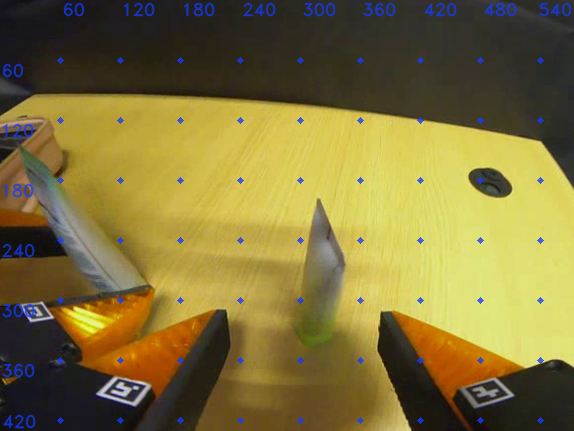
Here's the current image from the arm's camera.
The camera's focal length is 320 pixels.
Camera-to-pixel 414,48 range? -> 0.314 m
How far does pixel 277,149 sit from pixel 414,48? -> 0.226 m
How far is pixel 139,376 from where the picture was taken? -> 0.088 m
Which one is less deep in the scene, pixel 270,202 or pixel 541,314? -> pixel 541,314
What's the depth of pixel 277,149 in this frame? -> 0.372 m
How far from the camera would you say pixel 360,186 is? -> 0.321 m
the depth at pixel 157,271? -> 0.251 m
